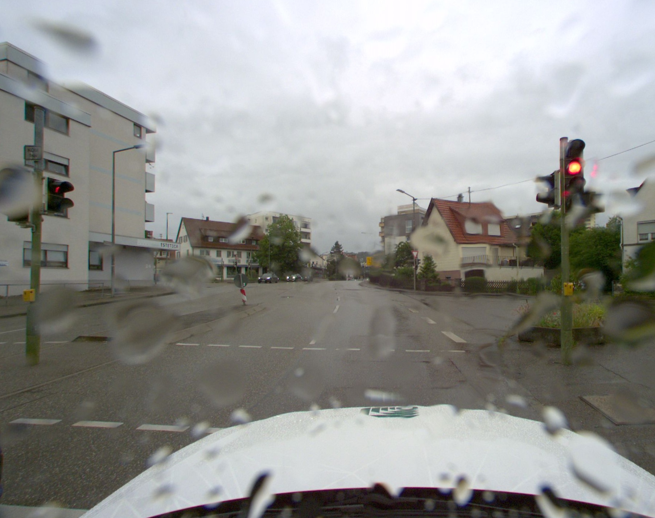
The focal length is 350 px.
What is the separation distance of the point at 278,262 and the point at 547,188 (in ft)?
231

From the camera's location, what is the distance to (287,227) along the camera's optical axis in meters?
75.5

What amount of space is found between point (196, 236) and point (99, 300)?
56865 mm

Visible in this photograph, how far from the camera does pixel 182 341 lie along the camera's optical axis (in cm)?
848

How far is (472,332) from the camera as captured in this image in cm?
857

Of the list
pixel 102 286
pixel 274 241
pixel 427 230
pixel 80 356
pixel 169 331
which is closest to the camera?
pixel 80 356

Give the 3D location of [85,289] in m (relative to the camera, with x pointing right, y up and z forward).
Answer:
(-16.53, -2.19, 27.71)

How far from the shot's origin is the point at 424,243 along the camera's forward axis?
36856mm

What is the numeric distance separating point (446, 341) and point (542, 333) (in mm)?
2014

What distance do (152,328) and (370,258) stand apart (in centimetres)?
5426

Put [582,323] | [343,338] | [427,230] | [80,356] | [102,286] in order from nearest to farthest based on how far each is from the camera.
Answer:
[582,323] → [80,356] → [343,338] → [102,286] → [427,230]

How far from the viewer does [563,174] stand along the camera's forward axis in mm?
4933

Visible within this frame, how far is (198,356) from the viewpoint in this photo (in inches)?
272

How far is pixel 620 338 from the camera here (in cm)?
616

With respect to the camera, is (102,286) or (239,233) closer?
(102,286)

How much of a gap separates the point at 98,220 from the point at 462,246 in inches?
1181

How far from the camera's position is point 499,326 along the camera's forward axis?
31.6 ft

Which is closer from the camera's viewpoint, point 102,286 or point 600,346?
point 600,346

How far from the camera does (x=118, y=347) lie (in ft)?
25.4

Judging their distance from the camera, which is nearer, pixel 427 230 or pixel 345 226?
pixel 427 230

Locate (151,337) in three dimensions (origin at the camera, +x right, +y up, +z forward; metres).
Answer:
(-3.71, -1.70, 8.29)

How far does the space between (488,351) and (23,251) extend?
2787 centimetres

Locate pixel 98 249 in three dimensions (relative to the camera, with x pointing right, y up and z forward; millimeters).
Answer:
(-17331, 619, 30650)
